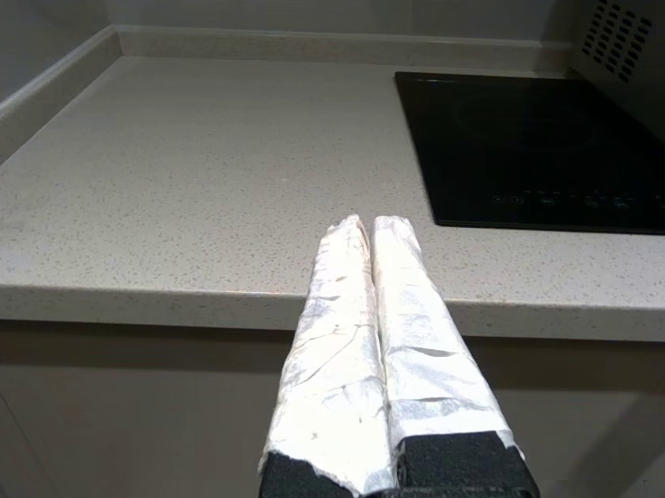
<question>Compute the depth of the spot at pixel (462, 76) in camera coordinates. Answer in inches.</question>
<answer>Roughly 32in.</answer>
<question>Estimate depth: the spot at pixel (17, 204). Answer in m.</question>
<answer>It's about 0.48m away.</answer>
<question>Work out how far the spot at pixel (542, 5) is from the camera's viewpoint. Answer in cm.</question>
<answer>Maybe 83cm.</answer>
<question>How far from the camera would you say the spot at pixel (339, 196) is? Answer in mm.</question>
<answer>About 518mm.</answer>
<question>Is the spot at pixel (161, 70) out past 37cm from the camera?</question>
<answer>Yep.</answer>
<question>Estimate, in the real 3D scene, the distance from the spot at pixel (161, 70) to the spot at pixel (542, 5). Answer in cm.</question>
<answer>Roughly 61cm in a straight line.</answer>
